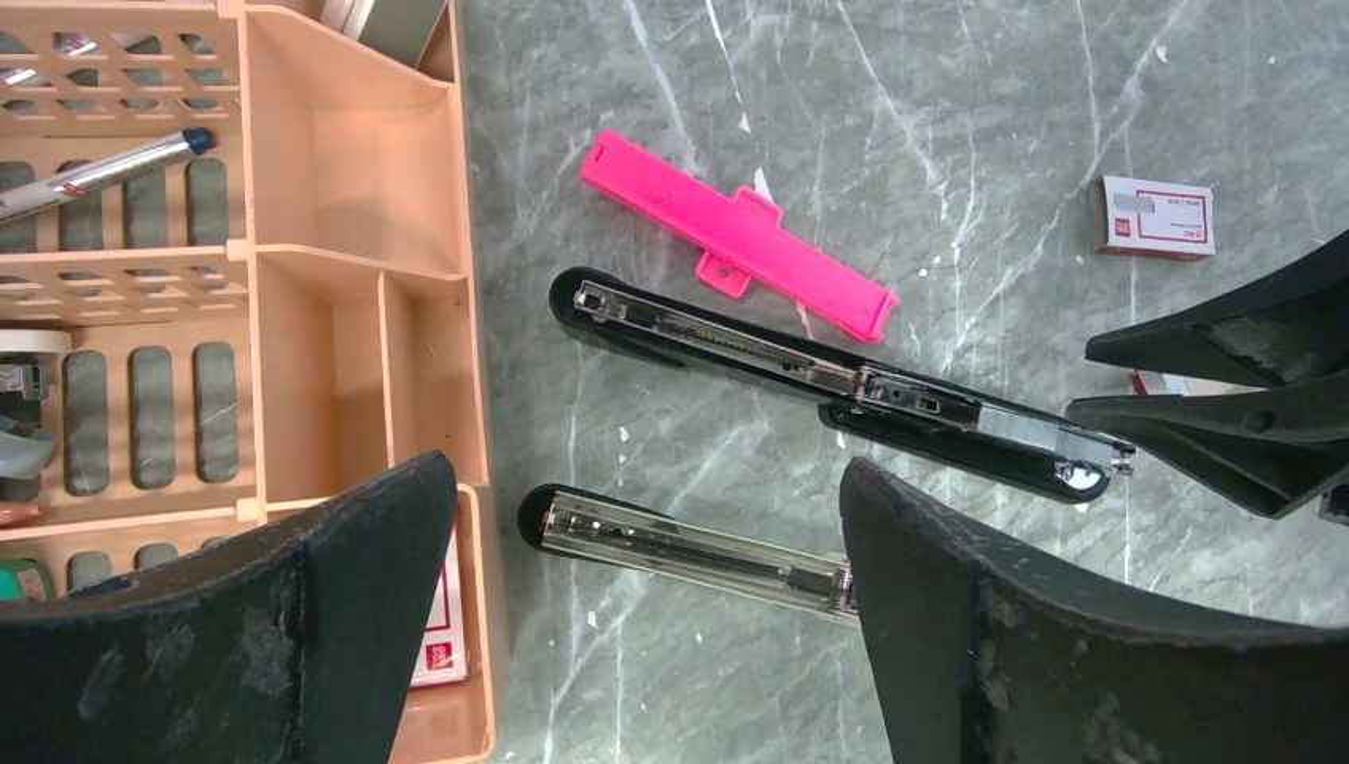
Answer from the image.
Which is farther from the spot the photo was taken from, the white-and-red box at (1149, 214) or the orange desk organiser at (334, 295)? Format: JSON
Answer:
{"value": "white-and-red box"}
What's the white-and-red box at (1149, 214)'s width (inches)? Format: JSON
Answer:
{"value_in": 1.6}
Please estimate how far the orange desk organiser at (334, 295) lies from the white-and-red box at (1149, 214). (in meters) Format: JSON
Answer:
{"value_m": 0.404}
